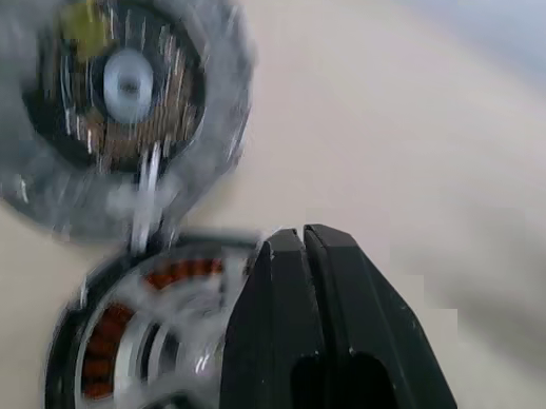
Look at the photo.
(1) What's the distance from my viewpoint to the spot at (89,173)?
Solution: Roughly 10.9 centimetres
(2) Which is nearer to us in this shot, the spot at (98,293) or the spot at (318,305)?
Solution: The spot at (318,305)
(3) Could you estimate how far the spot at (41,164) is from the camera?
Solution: Roughly 10.7 centimetres
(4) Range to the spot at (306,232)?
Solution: Roughly 9.2 centimetres
